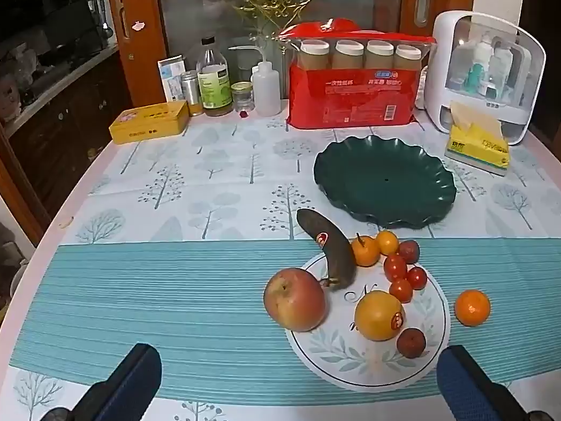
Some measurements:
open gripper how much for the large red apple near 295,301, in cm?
7.2
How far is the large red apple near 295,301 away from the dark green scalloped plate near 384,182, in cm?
30.6
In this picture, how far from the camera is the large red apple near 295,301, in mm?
334
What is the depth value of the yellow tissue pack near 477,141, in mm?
559
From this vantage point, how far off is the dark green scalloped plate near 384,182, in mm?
539
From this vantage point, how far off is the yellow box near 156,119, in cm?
65.9
